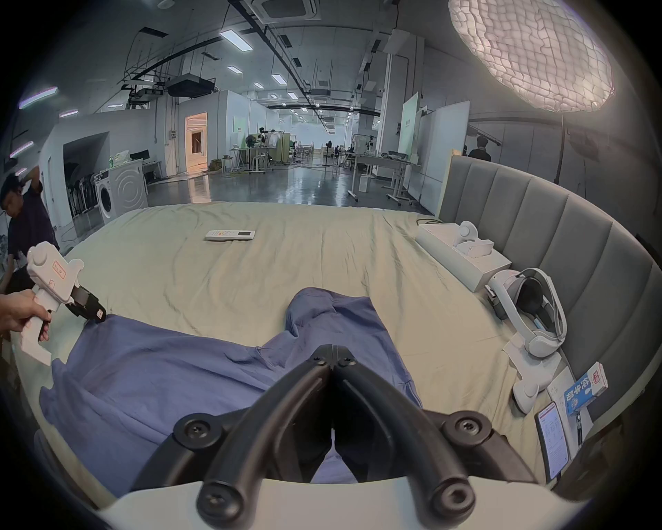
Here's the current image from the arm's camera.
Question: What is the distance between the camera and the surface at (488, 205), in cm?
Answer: 55.8 cm

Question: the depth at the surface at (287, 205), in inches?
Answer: 33.8 in

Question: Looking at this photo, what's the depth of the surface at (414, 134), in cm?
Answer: 294.9 cm

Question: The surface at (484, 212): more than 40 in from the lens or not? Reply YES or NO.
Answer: NO

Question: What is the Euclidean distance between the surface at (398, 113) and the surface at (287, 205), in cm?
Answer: 576.2 cm

